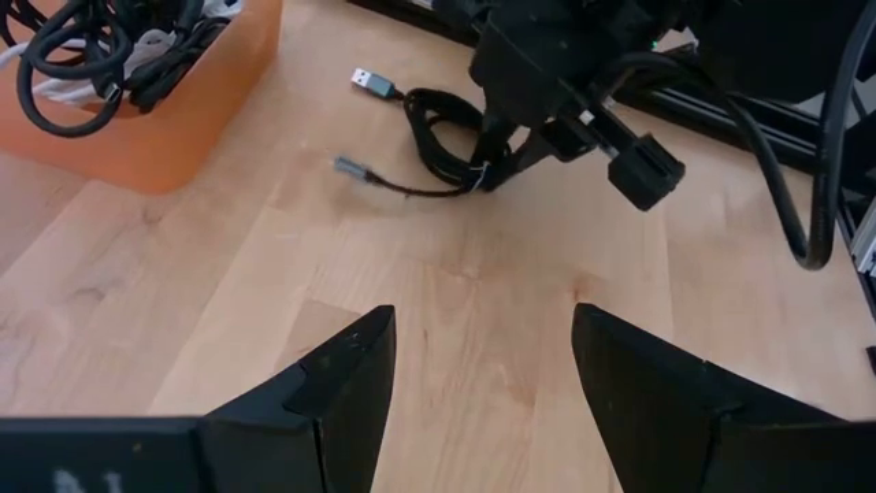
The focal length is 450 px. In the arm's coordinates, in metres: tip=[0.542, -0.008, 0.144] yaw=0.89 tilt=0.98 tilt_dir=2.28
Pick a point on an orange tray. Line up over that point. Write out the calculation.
Orange tray: pixel (163, 117)
Spot straight below the gripper: (390, 443)
Error right in the image ≈ -0.130 m
Error up in the image ≈ 0.126 m
Image right, in the arm's axes = (cos(yaw), sin(yaw)) = (cos(0.89), sin(0.89)) = (0.629, 0.777)
Image up, in the arm's axes = (-sin(yaw), cos(yaw)) = (-0.777, 0.629)
Move = error right × image right + error up × image up = -0.130 × (0.629, 0.777) + 0.126 × (-0.777, 0.629) = (-0.180, -0.022) m
Target = tip + move = (0.542, -0.008) + (-0.180, -0.022) = (0.362, -0.030) m
Length of the move = √((-0.180)² + (-0.022)²) = 0.181 m
Lined up to begin with (within 0.02 m)? 0.181 ≥ 0.02, so no
